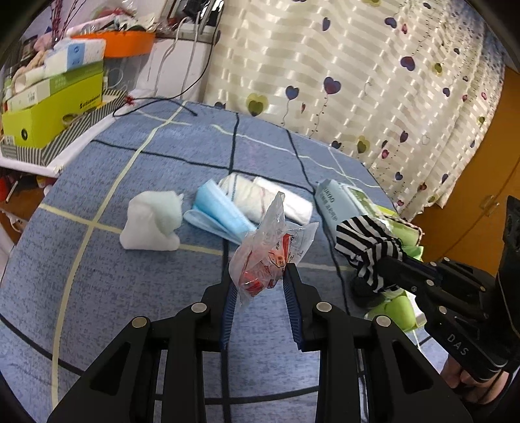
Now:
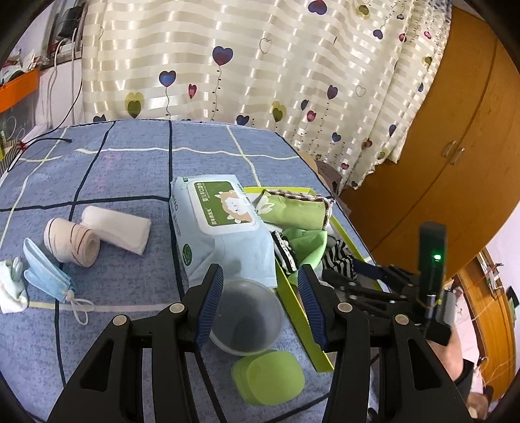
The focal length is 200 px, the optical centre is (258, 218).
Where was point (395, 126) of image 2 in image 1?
[447, 175]
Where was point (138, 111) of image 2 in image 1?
[259, 111]
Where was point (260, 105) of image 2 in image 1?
[350, 136]
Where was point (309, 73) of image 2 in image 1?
[393, 118]
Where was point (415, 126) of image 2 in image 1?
[462, 177]
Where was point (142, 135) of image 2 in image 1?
[269, 134]
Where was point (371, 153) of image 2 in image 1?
[424, 195]
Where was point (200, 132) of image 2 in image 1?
[312, 147]
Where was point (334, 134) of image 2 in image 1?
[397, 173]
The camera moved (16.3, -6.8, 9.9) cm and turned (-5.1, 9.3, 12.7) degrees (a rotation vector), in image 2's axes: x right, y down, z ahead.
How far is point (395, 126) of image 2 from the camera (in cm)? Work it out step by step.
Same point in image 1: (447, 175)
Lens distortion: too large to triangulate
Depth ~ 69.5 cm
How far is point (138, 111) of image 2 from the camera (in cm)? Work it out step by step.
Same point in image 1: (259, 111)
Lens distortion: too large to triangulate
Depth ~ 41.4 cm
